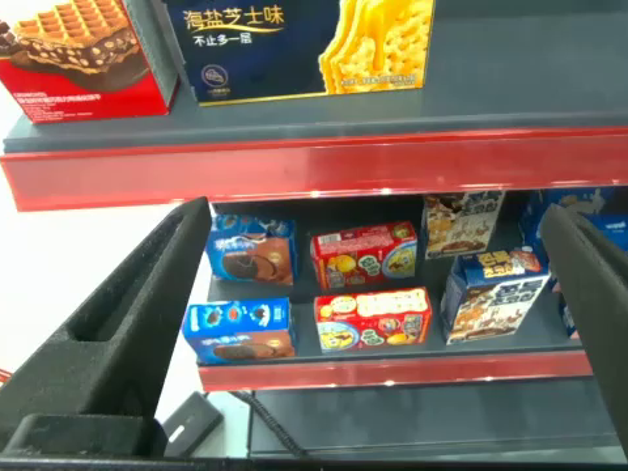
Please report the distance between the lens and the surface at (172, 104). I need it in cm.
29.3 centimeters

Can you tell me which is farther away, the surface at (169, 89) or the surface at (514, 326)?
the surface at (514, 326)

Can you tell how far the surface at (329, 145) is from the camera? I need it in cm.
27.2 centimeters

